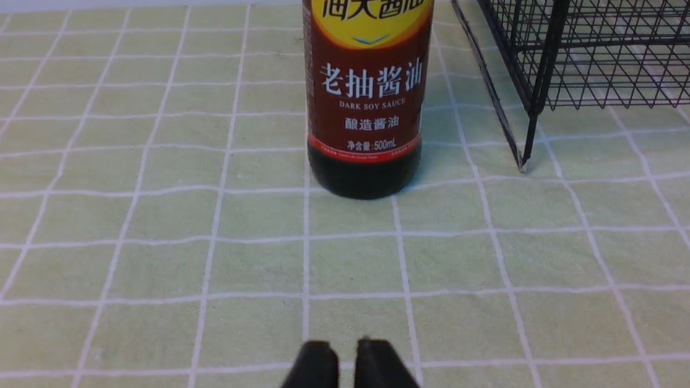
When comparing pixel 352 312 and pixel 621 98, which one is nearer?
pixel 352 312

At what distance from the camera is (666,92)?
44.4cm

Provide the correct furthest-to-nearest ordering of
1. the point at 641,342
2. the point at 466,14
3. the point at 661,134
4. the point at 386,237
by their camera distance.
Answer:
1. the point at 466,14
2. the point at 661,134
3. the point at 386,237
4. the point at 641,342

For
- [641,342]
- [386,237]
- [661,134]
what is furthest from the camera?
[661,134]

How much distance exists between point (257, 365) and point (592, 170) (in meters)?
0.226

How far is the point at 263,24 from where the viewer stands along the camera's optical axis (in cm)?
51.9

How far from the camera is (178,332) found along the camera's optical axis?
285mm

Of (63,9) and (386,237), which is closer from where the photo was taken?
(386,237)

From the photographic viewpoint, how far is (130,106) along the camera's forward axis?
42.6 centimetres

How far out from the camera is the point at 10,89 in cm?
44.2

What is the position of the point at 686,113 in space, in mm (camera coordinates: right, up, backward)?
(218, 51, -427)

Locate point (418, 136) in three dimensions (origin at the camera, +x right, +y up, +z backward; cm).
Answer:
(4.0, 3.1, -35.8)

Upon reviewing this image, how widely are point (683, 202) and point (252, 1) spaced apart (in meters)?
0.361

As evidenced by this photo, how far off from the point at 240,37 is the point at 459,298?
29.2 cm

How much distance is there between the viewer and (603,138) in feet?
1.330

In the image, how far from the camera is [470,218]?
34.7 centimetres

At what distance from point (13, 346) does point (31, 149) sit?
0.151 m

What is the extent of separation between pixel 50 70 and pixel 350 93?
0.256m

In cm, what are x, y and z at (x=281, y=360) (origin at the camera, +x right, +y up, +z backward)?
(-2.7, -7.1, -27.5)

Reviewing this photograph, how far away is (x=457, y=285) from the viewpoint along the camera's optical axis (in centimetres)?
31.0

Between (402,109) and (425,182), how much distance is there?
5.5 centimetres

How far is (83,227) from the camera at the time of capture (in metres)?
0.336

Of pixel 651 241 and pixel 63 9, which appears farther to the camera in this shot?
pixel 63 9
